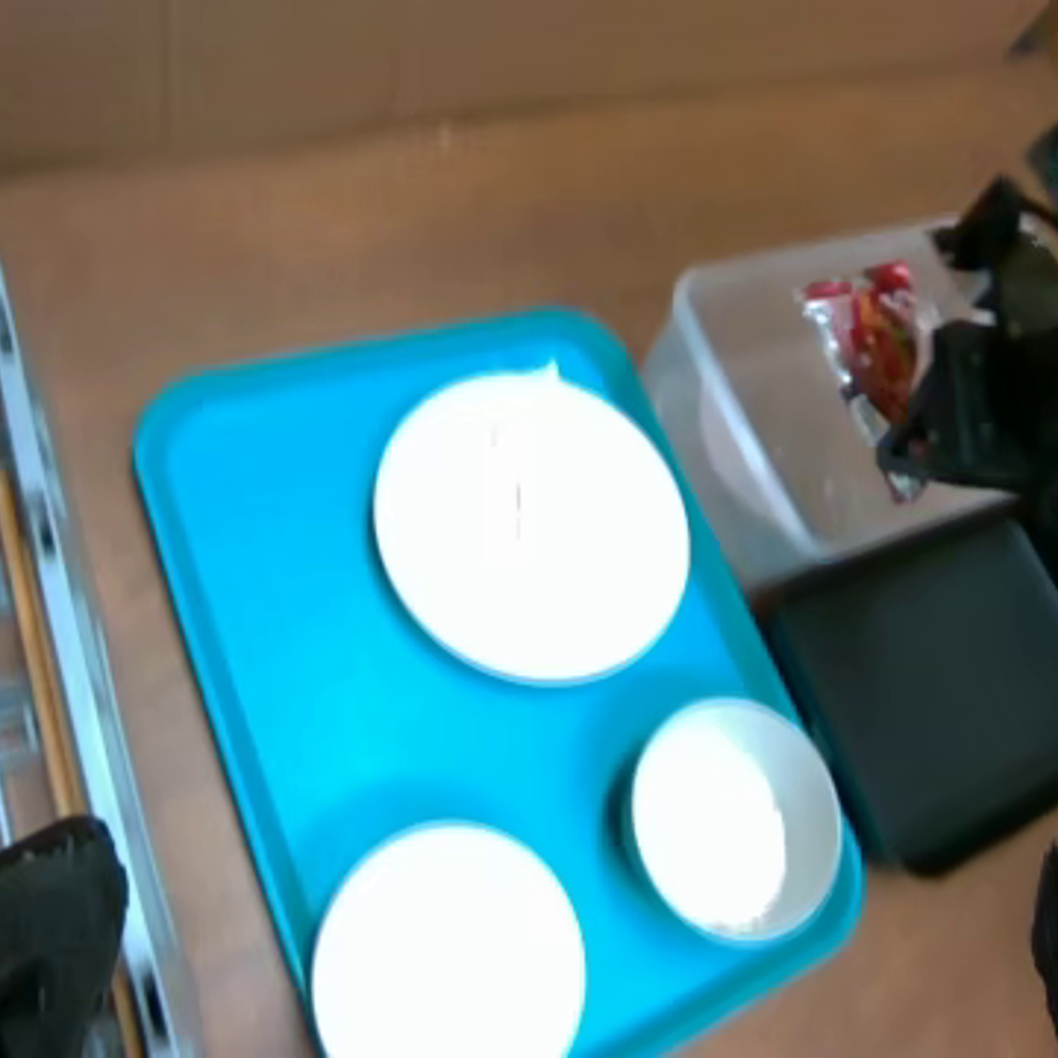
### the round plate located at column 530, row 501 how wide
About 18.8 centimetres.

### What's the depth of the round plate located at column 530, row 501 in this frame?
About 56.1 centimetres.

